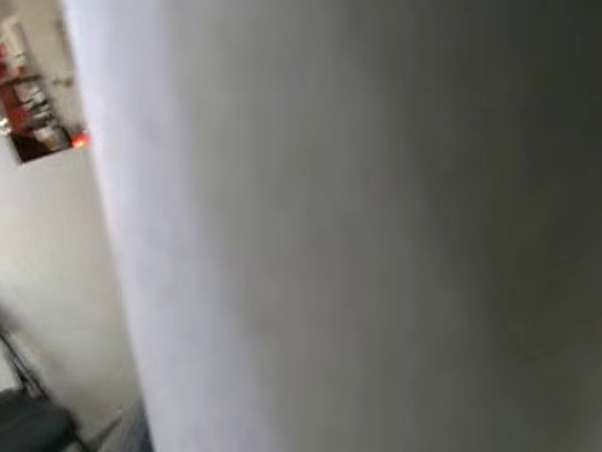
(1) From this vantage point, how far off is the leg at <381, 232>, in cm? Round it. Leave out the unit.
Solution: 5
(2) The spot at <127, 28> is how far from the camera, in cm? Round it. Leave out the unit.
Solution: 5
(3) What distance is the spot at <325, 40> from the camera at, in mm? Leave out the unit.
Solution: 43
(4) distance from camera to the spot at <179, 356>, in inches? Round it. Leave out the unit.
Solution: 2
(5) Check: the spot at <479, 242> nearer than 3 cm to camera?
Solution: no
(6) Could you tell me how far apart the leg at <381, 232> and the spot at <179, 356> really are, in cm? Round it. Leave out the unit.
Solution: 3
